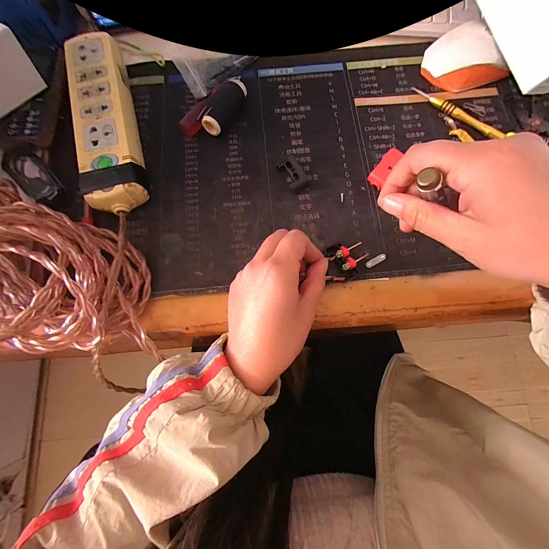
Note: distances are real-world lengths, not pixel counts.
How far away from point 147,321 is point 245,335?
117 millimetres

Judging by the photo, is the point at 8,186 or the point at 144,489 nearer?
the point at 144,489

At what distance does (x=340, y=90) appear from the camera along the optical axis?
30.4cm

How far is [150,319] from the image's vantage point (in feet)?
0.815

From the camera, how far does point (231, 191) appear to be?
0.901 ft

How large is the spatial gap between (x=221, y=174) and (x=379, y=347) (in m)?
0.432

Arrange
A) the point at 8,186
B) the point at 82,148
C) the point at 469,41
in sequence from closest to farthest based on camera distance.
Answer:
1. the point at 8,186
2. the point at 82,148
3. the point at 469,41

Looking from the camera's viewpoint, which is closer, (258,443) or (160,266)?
(258,443)

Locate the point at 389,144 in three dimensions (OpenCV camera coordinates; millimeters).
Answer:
(131, -148, 288)

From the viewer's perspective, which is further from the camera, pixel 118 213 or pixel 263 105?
pixel 263 105

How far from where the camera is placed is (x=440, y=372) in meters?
0.943

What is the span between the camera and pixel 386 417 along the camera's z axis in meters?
0.291

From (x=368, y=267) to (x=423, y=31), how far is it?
0.307 meters

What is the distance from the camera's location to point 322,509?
218 millimetres

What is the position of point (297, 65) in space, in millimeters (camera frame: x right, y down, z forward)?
(29, -260, 314)

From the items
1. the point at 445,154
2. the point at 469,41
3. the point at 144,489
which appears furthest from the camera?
the point at 469,41

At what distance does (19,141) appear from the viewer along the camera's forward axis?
272 mm

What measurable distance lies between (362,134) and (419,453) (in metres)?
0.331

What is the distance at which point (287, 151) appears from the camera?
28.4 cm

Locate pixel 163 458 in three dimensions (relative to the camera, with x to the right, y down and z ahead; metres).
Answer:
(-0.081, 0.135, 0.185)

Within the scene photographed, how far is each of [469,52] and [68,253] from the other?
45.1 cm

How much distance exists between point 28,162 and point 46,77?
97 millimetres

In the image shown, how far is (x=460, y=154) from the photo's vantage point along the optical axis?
14.2cm
